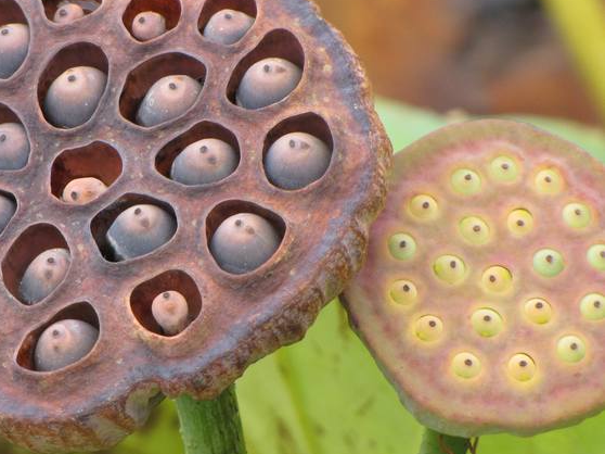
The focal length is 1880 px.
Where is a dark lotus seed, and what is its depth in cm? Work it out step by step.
Position in the image: (244, 242)
Edge pixels: (213, 254), (275, 231)
Size in pixels = √((275 - 213)² + (254 - 231)²) = 66 px
Actual size ≈ 1.2 cm
Depth = focal length · actual size / size in pixels = 1880 · 1.2 / 66 = 34.2 cm
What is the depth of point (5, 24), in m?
0.383
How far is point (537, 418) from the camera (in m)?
0.331
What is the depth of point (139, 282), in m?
0.338
